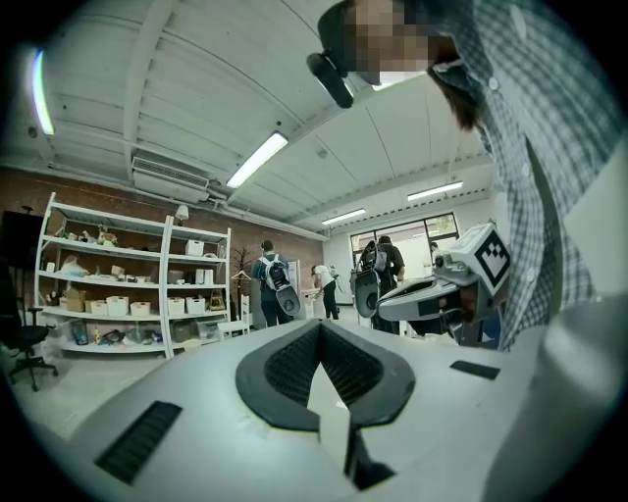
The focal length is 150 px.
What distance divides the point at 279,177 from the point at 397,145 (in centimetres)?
202.1

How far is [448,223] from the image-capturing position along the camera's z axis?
11.533 feet

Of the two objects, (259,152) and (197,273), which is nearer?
(259,152)

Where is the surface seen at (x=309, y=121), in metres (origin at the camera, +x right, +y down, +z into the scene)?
(-0.101, -1.531, 1.424)

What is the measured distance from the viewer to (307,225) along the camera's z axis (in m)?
4.879

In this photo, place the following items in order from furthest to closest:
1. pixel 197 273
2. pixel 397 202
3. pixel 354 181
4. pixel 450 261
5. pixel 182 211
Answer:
1. pixel 397 202
2. pixel 354 181
3. pixel 197 273
4. pixel 182 211
5. pixel 450 261

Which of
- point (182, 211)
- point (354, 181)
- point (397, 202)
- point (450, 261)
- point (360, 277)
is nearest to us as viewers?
point (450, 261)

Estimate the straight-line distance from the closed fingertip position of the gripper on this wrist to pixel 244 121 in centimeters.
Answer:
214.2

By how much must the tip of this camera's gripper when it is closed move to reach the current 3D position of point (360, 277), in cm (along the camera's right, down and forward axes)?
(41.0, 22.3, 129.9)

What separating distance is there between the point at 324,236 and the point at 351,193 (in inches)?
86.46

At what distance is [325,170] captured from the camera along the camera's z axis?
7.738ft

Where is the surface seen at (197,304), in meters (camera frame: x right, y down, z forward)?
(-1.704, 0.775, 1.687)

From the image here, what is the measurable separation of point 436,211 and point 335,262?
370.9cm

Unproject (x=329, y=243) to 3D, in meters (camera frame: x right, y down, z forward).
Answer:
(0.418, -0.236, 5.515)

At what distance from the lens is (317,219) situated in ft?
14.384

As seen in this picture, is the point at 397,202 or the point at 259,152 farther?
the point at 397,202

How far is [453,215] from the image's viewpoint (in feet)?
11.098

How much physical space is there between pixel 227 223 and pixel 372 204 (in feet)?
11.836

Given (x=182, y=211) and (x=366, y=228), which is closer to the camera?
(x=182, y=211)

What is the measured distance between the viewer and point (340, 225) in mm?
5253

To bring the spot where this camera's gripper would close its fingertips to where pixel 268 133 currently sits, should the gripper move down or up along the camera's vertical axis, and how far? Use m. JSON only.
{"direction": "up", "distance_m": 1.529}

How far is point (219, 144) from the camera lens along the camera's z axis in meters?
1.530

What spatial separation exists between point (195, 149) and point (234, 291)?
2.576 meters

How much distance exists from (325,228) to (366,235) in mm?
1488

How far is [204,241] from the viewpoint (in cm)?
240.8

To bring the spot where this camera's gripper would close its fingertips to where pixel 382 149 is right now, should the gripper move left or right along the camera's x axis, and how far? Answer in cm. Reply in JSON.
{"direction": "right", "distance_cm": 96.3}

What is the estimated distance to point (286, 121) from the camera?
1.400m
